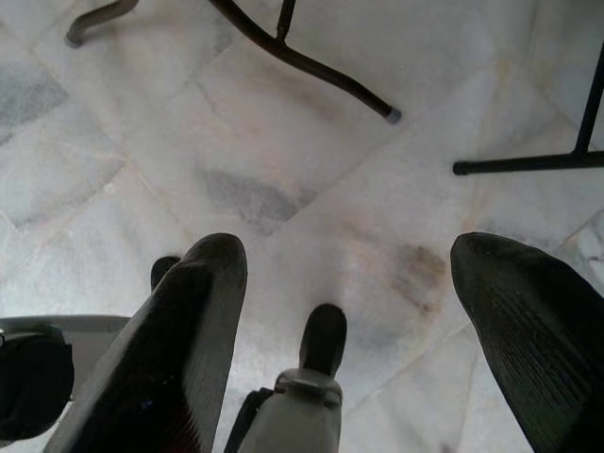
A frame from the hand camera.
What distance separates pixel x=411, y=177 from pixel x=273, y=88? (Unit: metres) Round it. 0.30 metres
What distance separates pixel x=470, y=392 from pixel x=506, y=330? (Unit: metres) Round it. 0.66 metres
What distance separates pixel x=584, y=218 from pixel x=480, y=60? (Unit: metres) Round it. 0.33 metres
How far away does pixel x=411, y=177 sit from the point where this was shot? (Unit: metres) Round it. 0.66 metres
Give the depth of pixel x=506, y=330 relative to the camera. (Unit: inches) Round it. 3 inches
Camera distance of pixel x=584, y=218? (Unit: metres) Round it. 0.64 metres
